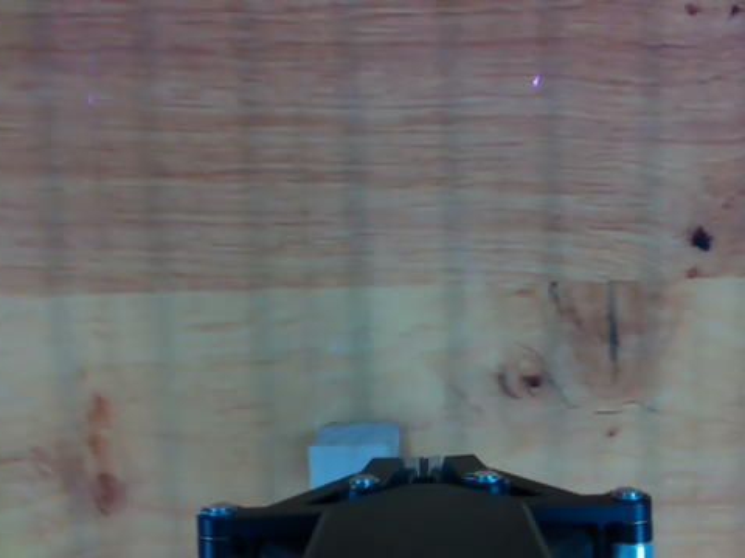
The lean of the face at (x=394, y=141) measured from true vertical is 90 degrees.
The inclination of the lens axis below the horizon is 84 degrees.
